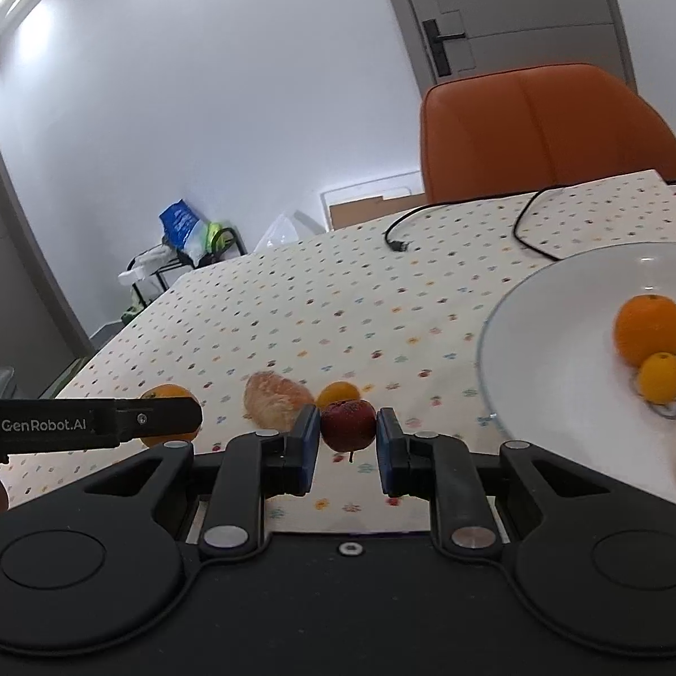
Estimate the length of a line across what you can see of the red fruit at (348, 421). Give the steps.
Physical size ≈ 1.7 cm
Opposite edges: (348, 400), (348, 452)
Apparent size = 452 − 400 = 52 px
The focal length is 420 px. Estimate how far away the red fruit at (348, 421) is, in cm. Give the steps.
Depth = focal length × physical size ÷ apparent size = 420 × 1.7 ÷ 52 = 13.7 cm
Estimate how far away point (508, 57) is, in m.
1.306
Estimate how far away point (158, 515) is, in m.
0.062
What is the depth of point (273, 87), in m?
1.574
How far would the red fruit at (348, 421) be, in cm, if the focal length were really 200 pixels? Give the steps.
Depth = focal length × physical size ÷ apparent size = 200 × 1.7 ÷ 52 = 6.5 cm
